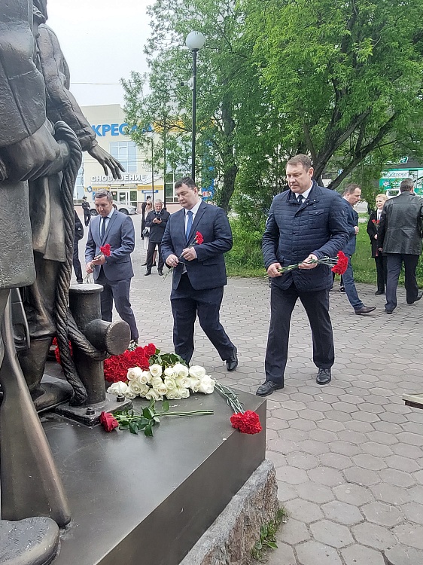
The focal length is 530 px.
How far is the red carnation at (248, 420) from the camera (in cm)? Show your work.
Endpoints: (230, 422), (260, 422)
Actual size ≈ 14.0 cm
Apparent size = 260 - 230 = 30 px
Distance from the camera = focal length × actual size / apparent size = 530 × 14.0 / 30 = 247.3 cm
